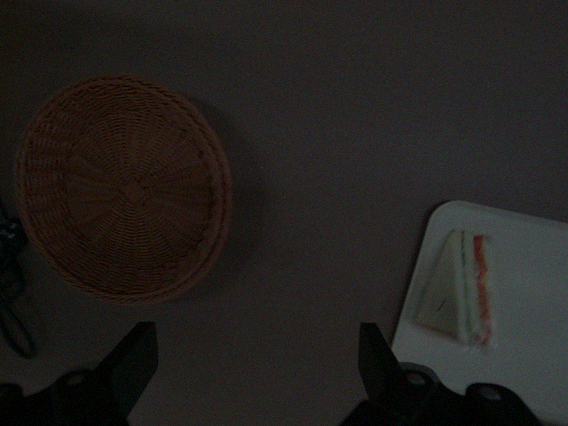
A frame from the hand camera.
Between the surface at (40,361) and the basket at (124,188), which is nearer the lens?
The basket at (124,188).
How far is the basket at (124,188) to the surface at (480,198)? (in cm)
46.6 cm.
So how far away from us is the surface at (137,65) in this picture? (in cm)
45.3 cm.
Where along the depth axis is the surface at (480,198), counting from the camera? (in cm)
43.6 cm.
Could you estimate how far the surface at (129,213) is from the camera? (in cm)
47.0 cm.
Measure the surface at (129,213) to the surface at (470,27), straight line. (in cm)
49.1 cm.
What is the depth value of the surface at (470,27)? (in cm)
40.5 cm.
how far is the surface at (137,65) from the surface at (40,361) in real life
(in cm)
48.5 cm.
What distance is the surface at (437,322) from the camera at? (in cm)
45.9 cm.
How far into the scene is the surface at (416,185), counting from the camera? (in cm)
44.1 cm.
